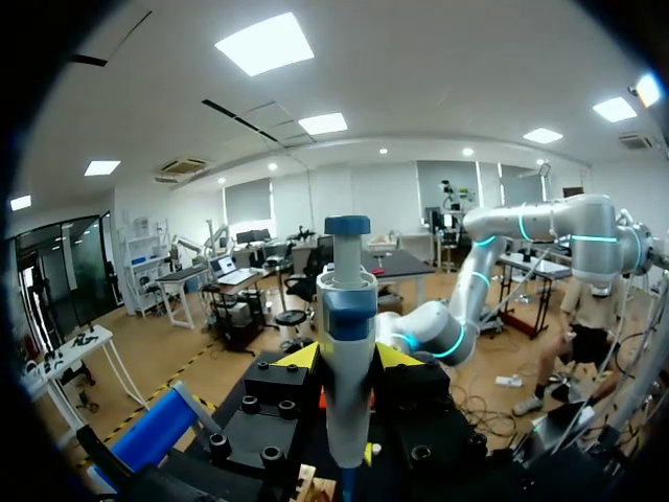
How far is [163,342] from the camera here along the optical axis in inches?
80.97

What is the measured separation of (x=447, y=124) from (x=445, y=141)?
0.571 m

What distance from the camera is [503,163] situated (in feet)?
14.190

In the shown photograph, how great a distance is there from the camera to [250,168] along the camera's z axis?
4.068 metres

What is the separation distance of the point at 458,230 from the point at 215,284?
4.711 m

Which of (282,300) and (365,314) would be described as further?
(282,300)

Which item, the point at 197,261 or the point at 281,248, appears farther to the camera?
the point at 281,248

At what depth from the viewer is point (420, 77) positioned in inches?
60.50

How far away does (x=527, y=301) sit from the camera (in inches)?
93.61

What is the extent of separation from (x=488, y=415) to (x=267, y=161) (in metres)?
4.812

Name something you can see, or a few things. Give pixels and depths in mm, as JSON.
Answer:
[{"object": "pipette", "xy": [347, 355], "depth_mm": 83}]

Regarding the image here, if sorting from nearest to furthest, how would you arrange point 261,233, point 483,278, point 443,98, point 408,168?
point 483,278 < point 443,98 < point 408,168 < point 261,233

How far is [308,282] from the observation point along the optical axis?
2.425 m

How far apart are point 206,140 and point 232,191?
3125mm

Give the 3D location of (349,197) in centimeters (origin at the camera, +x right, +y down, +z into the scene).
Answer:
(8.5, -152.4, 506.2)

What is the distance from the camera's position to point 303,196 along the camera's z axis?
5189mm

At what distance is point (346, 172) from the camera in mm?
4930

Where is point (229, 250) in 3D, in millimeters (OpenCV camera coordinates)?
(-1722, -173, 2967)
